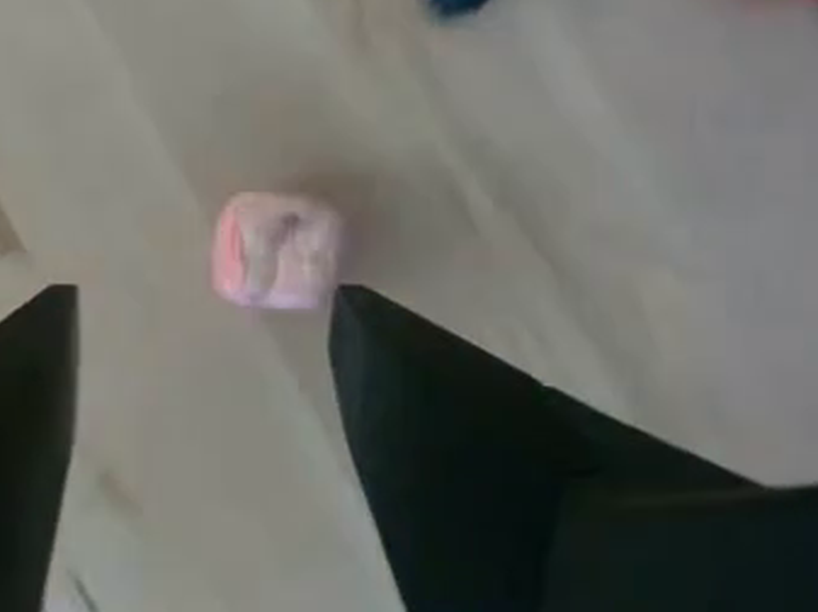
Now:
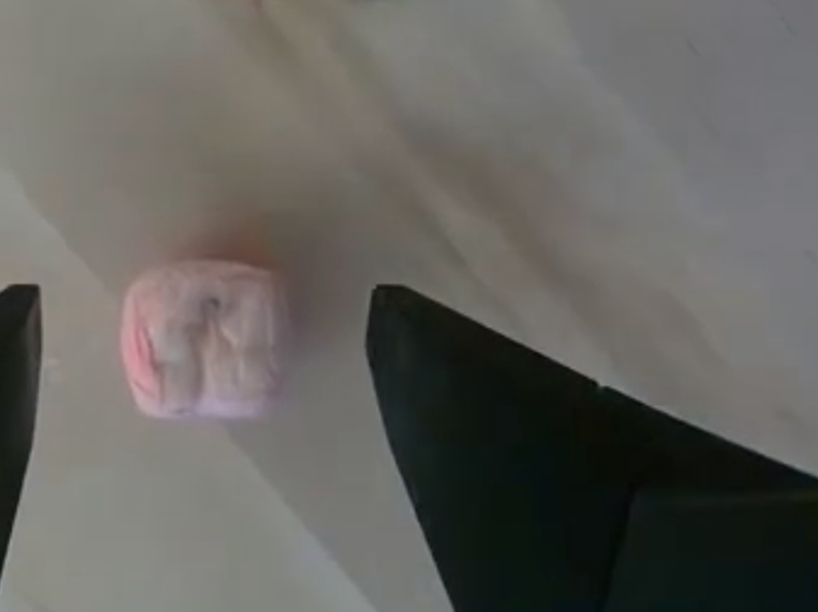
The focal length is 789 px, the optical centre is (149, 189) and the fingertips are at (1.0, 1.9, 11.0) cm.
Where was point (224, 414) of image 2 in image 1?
[285, 304]
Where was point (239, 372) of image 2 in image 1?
[303, 274]
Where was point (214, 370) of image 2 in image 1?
[285, 270]
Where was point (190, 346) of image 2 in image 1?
[271, 248]
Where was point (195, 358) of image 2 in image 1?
[272, 258]
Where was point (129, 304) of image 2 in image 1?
[229, 212]
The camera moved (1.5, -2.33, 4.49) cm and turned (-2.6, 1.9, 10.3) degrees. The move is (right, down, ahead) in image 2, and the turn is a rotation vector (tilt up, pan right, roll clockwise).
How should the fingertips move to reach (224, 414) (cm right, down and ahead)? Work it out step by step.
Match in image 1: (285, 304)
Lens distortion: small
Corrected for the turn = (285, 304) rotated by (2.6, -1.9, -10.3) degrees = (273, 244)
Disparity in y = 244 - 414 = -170 px
Pixels from centre = 244 - 189 = 55 px
Depth = (focal length * move down - pixels from centre * move ahead) / disparity = (789 * (-2.33) - 55 * 4.49) / (-170) = (-1838.37 - 246.95) / (-170) = -2085.32 / (-170) = 12.3 cm
Right of the camera = (x - centre x) * depth / focal length = (224 - 149) * 12.3 / 789 = 1.2 cm
Down from the camera = (y - centre y) * depth / focal length = (414 - 189) * 12.3 / 789 = 3.5 cm
From the fingertips = (right, down, depth) - fingertips = (1.2, 3.5, 12.3) - (1.0, 1.9, 11.0) = (0.2, 1.6, 1.3) cm
Between the fingers? no
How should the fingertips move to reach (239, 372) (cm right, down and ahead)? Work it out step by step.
Match in image 1: (303, 274)
Lens distortion: small
Corrected for the turn = (303, 274) rotated by (2.6, -1.9, -10.3) degrees = (285, 211)
Disparity in y = 211 - 372 = -161 px
Pixels from centre = 211 - 189 = 22 px
Depth = (focal length * move down - pixels from centre * move ahead) / disparity = (789 * (-2.33) - 22 * 4.49) / (-161) = (-1838.37 - 98.78) / (-161) = -1937.15 / (-161) = 12.0 cm
Right of the camera = (x - centre x) * depth / focal length = (239 - 149) * 12.0 / 789 = 1.4 cm
Down from the camera = (y - centre y) * depth / focal length = (372 - 189) * 12.0 / 789 = 2.8 cm
From the fingertips = (right, down, depth) - fingertips = (1.4, 2.8, 12.0) - (1.0, 1.9, 11.0) = (0.4, 0.9, 1.0) cm
Between the fingers? maybe
